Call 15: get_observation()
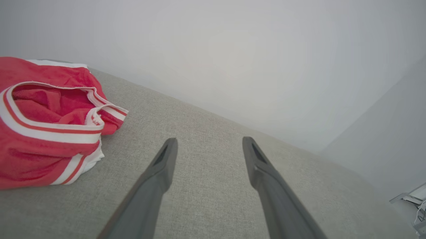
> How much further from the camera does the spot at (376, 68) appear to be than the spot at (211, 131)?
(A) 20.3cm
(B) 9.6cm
A
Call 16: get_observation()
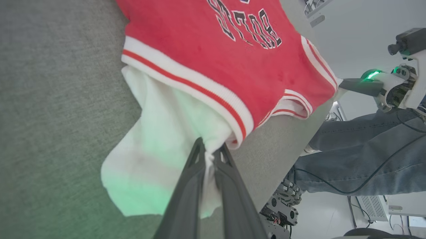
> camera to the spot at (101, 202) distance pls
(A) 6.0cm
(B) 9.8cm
B
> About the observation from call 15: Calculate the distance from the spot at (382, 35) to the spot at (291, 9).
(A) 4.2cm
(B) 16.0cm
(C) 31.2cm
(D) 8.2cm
C
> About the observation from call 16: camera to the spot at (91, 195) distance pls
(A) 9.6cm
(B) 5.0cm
A
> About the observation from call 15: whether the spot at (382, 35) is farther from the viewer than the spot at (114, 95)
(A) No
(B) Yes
B
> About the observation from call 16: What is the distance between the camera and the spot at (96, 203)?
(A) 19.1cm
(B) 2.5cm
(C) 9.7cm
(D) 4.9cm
C
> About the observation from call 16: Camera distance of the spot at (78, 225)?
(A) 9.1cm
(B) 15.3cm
A
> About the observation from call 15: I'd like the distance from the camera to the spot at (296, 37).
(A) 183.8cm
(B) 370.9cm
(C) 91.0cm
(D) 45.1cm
D
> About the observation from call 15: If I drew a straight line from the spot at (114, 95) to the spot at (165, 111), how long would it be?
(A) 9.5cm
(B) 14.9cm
A
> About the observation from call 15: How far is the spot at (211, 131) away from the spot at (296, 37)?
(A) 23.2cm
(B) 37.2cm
B
